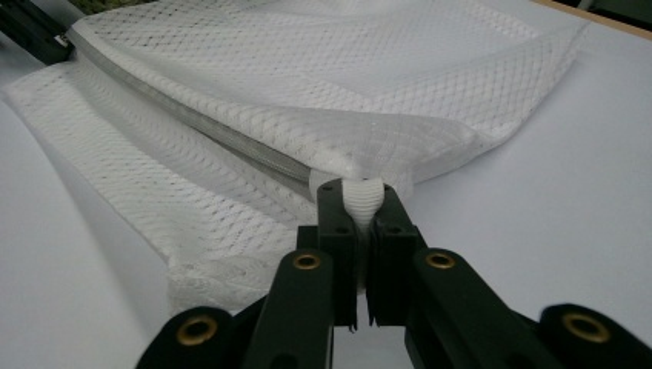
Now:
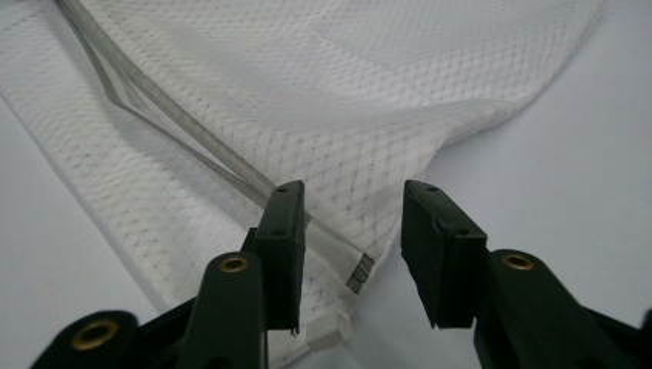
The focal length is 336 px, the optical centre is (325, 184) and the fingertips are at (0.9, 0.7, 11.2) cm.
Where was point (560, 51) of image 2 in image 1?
[537, 85]
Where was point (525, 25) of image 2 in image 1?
[503, 57]
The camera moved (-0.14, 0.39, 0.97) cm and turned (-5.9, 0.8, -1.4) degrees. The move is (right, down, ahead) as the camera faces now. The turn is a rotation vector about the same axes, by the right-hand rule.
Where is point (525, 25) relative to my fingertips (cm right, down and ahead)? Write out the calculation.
In image 1: (503, 57)
Lens distortion: too large to triangulate
Depth ≈ 25.1 cm
Right of the camera ≈ 15.1 cm
Down from the camera ≈ -12.0 cm
Offset = (right, down, depth) − fingertips = (15.1, -12.0, 25.1) − (0.9, 0.7, 11.2) = (14.2, -12.7, 13.9) cm
Would closing now pinch that exact spot? no
